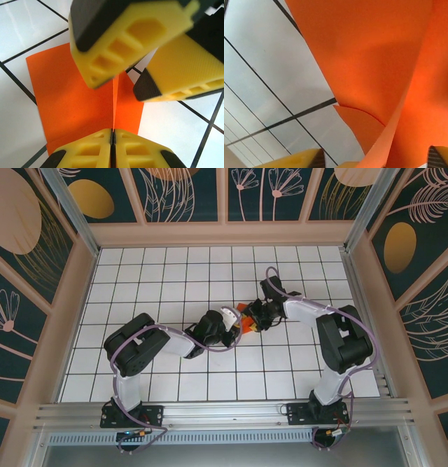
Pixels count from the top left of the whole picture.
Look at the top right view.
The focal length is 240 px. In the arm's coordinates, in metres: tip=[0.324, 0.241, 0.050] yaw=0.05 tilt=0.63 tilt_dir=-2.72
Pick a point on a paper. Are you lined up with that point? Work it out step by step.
Paper: pixel (377, 16)
Where the gripper would land if it went straight down: (412, 108)
Error right in the picture ≈ -0.021 m
Error up in the picture ≈ 0.041 m
Picture right, in the arm's axes = (cos(yaw), sin(yaw)) = (cos(0.05), sin(0.05)) = (0.999, 0.050)
Picture up, in the arm's axes = (-sin(yaw), cos(yaw)) = (-0.050, 0.999)
Move = error right × picture right + error up × picture up = -0.021 × (0.999, 0.050) + 0.041 × (-0.050, 0.999) = (-0.023, 0.040) m
New position = tip + move = (0.324, 0.241) + (-0.023, 0.040) = (0.301, 0.281) m
Length of the move = √((-0.023)² + 0.040²) = 0.046 m
Lined up (within 0.02 m)? 0.046 ≥ 0.02, so no
